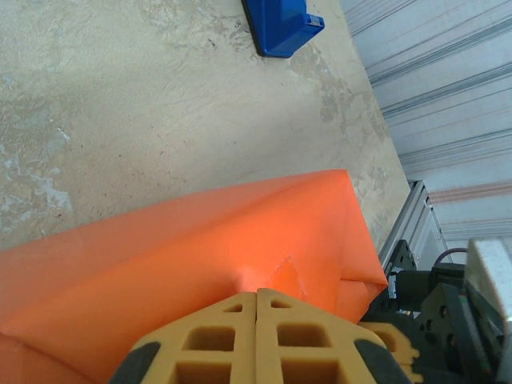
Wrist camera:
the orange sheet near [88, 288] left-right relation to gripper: left
